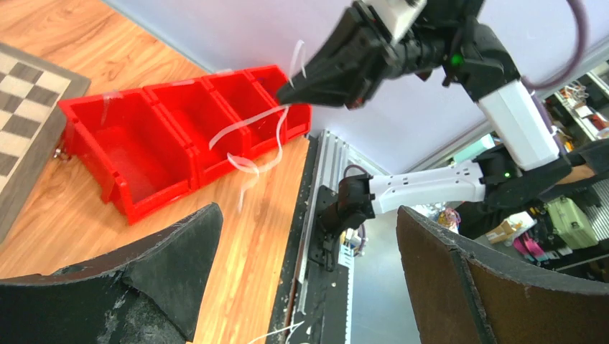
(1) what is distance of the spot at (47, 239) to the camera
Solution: 38.1 centimetres from the camera.
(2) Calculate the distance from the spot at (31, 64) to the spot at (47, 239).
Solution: 27.0 centimetres
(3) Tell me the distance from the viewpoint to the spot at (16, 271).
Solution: Roughly 34.9 centimetres.
